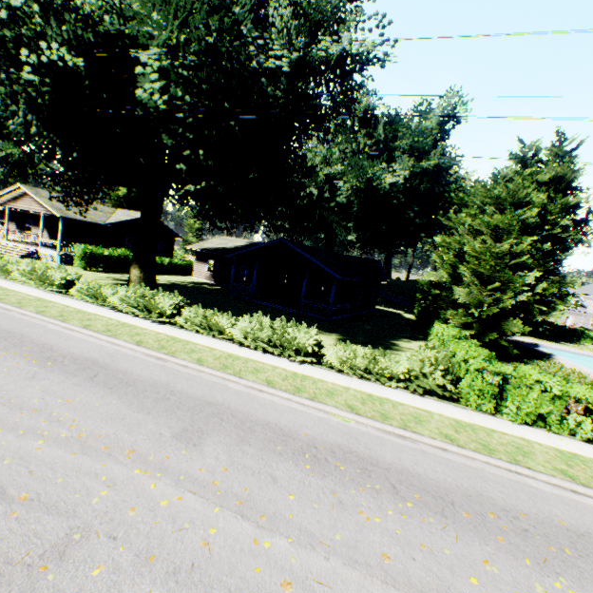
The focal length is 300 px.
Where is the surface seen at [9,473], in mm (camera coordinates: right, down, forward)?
(-4499, 2776, 4700)

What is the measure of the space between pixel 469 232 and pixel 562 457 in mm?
19876

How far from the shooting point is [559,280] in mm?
35567

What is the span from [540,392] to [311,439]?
8.82m

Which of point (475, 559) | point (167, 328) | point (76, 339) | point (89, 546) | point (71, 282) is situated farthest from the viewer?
point (71, 282)

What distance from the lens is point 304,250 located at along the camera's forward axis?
25.0 metres

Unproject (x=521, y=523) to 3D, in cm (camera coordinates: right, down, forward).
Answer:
(420, 424, 567)

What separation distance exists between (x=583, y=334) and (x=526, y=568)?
53.7 metres

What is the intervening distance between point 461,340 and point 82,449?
15.6 m

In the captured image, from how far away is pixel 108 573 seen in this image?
3581 millimetres

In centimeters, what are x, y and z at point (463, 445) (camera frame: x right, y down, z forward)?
(438, 392, 799)

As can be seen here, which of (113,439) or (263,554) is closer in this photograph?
(263,554)

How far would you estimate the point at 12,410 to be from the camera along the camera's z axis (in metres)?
6.25

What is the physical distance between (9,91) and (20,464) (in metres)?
16.8

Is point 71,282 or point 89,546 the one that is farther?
point 71,282

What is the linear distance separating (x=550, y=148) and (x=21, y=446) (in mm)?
51930

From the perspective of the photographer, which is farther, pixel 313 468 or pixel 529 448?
pixel 529 448

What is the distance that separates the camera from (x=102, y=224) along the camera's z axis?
1222 inches

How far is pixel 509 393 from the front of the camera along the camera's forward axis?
10.0 m

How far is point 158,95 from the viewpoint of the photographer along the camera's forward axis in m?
13.2

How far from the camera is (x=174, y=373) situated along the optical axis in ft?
30.9

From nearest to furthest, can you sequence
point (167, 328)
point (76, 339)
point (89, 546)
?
point (89, 546) < point (76, 339) < point (167, 328)

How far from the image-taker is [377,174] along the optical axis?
111ft
